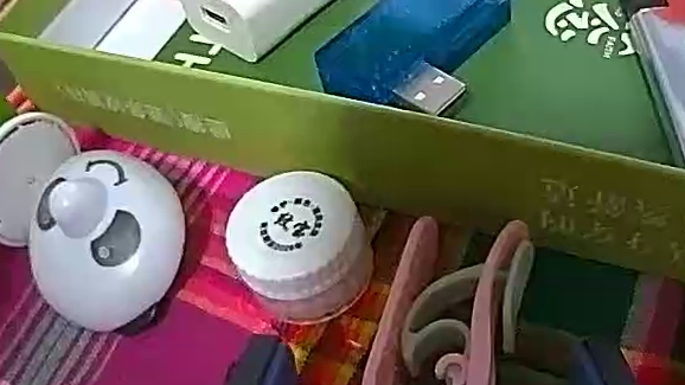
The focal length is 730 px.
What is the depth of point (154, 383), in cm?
14.2
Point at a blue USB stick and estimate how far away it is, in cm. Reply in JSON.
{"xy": [411, 36], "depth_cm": 17.4}
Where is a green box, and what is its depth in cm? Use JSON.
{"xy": [405, 154], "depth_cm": 14.0}
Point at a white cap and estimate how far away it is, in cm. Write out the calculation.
Location: (299, 249)
Opposite edges: (266, 179), (335, 317)
Size in pixels = sqrt((335 - 266)^2 + (317 - 179)^2) = 154 px
True size: about 3.1 cm
Distance from the camera = focal length * true size / size in pixels = 730 * 3.1 / 154 = 14.7 cm
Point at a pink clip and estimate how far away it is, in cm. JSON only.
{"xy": [448, 355], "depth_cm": 12.2}
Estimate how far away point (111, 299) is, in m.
0.141
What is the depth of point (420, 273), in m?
0.137
